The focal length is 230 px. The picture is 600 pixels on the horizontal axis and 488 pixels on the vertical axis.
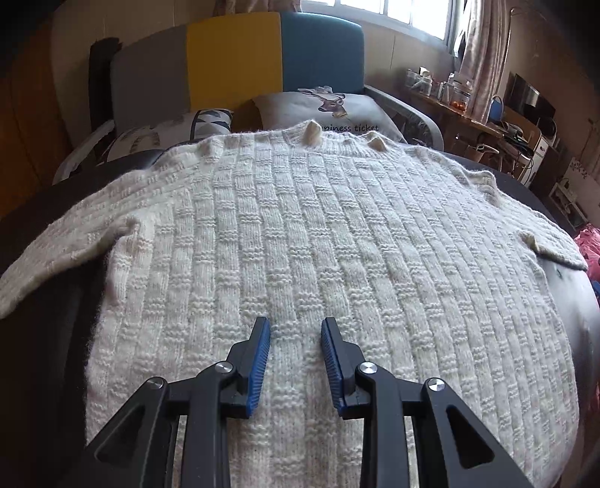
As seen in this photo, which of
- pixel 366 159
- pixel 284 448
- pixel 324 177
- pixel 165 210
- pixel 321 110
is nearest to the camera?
pixel 284 448

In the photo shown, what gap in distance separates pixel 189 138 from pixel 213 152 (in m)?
0.467

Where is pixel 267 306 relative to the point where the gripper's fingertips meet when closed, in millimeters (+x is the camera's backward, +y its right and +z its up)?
(-1, -16, 9)

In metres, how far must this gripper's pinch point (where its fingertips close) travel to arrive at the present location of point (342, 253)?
0.062

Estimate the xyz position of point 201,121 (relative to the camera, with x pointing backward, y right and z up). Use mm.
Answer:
(-601, -302, 458)

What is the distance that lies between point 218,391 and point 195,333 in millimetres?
60

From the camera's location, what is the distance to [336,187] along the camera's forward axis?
0.214 meters

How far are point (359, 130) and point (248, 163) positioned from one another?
25.20 inches

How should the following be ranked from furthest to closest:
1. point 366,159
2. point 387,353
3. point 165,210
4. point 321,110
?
point 321,110, point 366,159, point 165,210, point 387,353

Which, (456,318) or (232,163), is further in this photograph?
(232,163)

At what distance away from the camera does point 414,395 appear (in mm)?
66

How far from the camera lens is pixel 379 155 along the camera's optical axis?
10.57 inches

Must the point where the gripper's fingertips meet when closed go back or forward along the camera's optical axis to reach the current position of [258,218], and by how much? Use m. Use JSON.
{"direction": "forward", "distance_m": 0.049}

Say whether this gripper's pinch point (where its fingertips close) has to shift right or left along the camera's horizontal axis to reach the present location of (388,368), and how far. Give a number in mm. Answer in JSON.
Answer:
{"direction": "right", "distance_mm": 52}

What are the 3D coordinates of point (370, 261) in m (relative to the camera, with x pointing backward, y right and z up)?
(-0.160, 0.054, 0.001)

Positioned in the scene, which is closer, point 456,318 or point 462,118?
point 456,318

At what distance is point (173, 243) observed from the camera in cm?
15.8

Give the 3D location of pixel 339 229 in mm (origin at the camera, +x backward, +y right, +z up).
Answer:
(-178, 35, 26)

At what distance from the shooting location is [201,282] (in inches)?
5.45

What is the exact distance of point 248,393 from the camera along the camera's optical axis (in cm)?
6.9

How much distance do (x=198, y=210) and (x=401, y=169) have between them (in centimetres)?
24.2

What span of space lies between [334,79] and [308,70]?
12.0 cm

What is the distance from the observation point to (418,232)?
18.2 cm

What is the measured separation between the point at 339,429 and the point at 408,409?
4.3 centimetres

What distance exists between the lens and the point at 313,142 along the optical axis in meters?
0.268

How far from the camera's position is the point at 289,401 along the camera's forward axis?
9.8 cm

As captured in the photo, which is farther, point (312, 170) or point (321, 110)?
point (321, 110)
